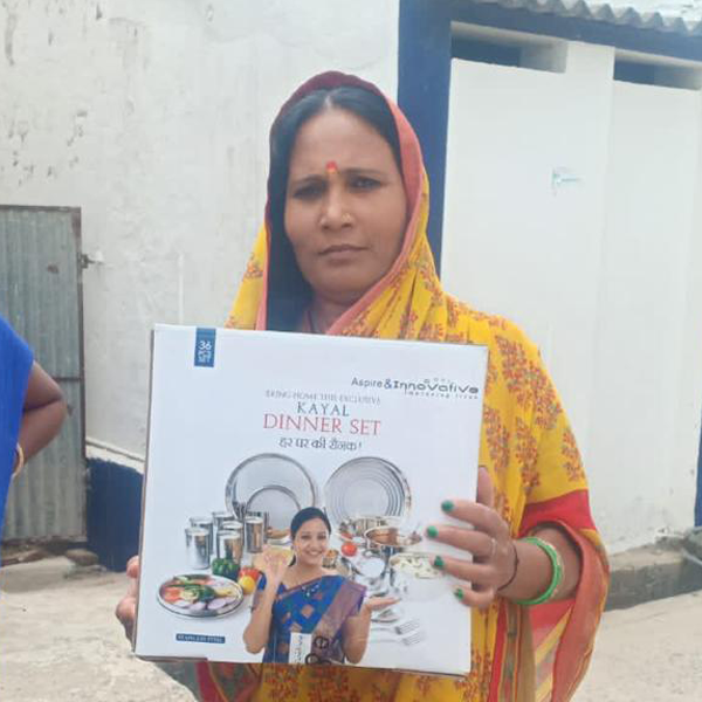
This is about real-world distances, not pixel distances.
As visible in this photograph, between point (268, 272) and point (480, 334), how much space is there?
0.34 m

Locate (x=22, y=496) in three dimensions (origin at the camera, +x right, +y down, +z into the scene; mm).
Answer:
(-1747, 775, 4934)

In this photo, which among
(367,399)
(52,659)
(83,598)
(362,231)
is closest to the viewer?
(367,399)

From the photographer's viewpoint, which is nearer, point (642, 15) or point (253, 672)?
point (253, 672)

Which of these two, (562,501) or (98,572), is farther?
(98,572)

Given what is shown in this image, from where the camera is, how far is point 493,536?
1.17 meters

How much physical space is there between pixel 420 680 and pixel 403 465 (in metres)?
0.36

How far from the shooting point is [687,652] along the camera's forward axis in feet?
13.6

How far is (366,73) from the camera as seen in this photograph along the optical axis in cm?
381

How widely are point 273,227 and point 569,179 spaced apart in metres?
3.13

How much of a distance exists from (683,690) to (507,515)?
2.94m

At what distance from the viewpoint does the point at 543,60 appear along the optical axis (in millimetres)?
4277

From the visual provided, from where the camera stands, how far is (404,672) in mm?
1194

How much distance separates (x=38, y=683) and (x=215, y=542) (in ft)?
9.02

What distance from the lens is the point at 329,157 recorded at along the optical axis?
1.33 m

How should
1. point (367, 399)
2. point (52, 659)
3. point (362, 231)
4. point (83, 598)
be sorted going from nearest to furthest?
1. point (367, 399)
2. point (362, 231)
3. point (52, 659)
4. point (83, 598)

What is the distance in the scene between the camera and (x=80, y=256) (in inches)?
188

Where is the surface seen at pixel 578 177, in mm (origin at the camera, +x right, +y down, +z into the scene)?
(1056, -806, 4301)

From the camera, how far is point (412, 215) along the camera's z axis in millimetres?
1370

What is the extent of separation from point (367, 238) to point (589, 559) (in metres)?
0.59

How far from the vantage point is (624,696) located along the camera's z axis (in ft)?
12.3

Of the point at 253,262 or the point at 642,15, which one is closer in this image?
the point at 253,262

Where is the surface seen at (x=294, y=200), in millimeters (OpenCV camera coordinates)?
(-84, -222, 1370)
